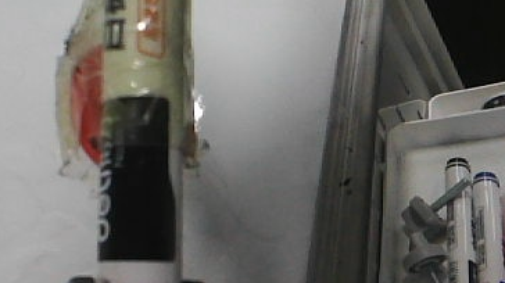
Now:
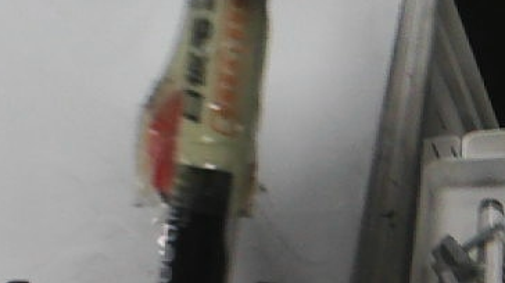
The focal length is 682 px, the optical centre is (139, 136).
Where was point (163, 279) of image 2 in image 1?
moved
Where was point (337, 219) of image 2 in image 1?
[294, 192]
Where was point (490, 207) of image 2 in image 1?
[456, 165]
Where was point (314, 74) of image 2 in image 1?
[262, 48]
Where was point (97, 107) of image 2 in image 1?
[41, 101]
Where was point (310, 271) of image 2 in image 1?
[268, 246]
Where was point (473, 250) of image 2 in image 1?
[442, 209]
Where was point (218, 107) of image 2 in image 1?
moved
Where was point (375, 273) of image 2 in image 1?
[334, 243]
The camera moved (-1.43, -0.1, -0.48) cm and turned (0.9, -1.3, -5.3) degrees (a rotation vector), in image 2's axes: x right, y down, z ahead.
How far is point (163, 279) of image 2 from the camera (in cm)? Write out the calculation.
Same point in image 1: it moved, so can't triangulate
Depth ≈ 13.2 cm
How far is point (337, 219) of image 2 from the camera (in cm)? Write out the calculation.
Same point in image 1: (294, 192)
Lens distortion: small
Corrected for the turn = (294, 192) rotated by (-0.9, 1.3, 5.3) degrees = (304, 218)
Parallax in x = 304 − 337 = -33 px
Pixels from centre = 304 − 139 = 165 px
Depth = (focal length × move right − pixels from centre × move ahead) / parallax = (682 × (-1.43) − 165 × (-0.48)) / (-33) = (-975.26 − (-79.2)) / (-33) = -896.06 / (-33) = 27.2 cm
